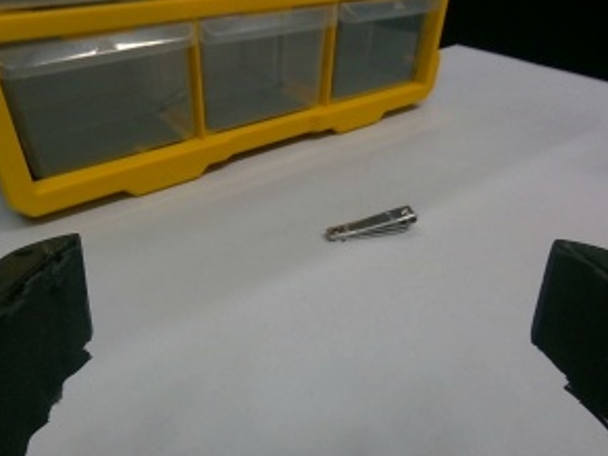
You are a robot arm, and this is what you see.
Assess if the organizer @ 171,82 is at a larger distance from the camera than the spot at pixel 427,94. Return a boolean.
Answer: false
Looking at this photo, is the spot at pixel 434,325 farther from the camera than the clipper @ 369,221? Return a boolean.
Answer: false
Compute the depth of the spot at pixel 563,252 in camera coordinates.
Answer: about 84 millimeters
What's the distance from my viewpoint to the spot at pixel 352,9?
Answer: about 356 millimeters
I'd like the distance from the camera to the spot at pixel 46,28.
Answer: about 231 millimeters
